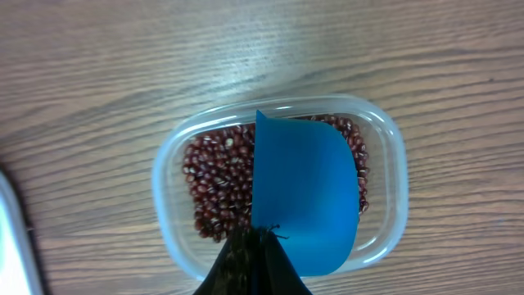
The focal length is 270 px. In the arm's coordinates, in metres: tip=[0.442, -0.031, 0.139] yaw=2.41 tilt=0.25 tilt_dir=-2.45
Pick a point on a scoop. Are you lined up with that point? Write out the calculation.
Scoop: pixel (304, 176)
Where the gripper would land: (255, 167)
Offset right in the picture ≈ 0.019 m
Offset up in the picture ≈ 0.019 m (measured parallel to the ground, though from here the point appears below the landing spot)
Picture right, in the arm's axes = (cos(yaw), sin(yaw)) = (cos(2.41), sin(2.41)) = (-0.744, 0.668)
Picture up, in the arm's axes = (-sin(yaw), cos(yaw)) = (-0.668, -0.744)
Move = offset right × picture right + offset up × picture up = 0.019 × (-0.744, 0.668) + 0.019 × (-0.668, -0.744) = (-0.027, -0.001) m
Goal = tip + move = (0.442, -0.031) + (-0.027, -0.001) = (0.415, -0.032) m
Distance to move = √((-0.027)² + (-0.001)²) = 0.027 m
Lined up (within 0.02 m)? 0.027 ≥ 0.02, so no
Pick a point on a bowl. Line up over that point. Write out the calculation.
Bowl: pixel (364, 114)
Where the gripper would land: (255, 167)
Offset right in the picture ≈ 0.067 m
Offset up in the picture ≈ 0.041 m
Picture right, in the arm's axes = (cos(yaw), sin(yaw)) = (cos(2.41), sin(2.41)) = (-0.744, 0.668)
Picture up, in the arm's axes = (-sin(yaw), cos(yaw)) = (-0.668, -0.744)
Move = offset right × picture right + offset up × picture up = 0.067 × (-0.744, 0.668) + 0.041 × (-0.668, -0.744) = (-0.077, 0.014) m
Goal = tip + move = (0.442, -0.031) + (-0.077, 0.014) = (0.365, -0.017) m
Distance to move = √((-0.077)² + 0.014²) = 0.078 m
Lined up to begin with (within 0.02 m)? 0.078 ≥ 0.02, so no
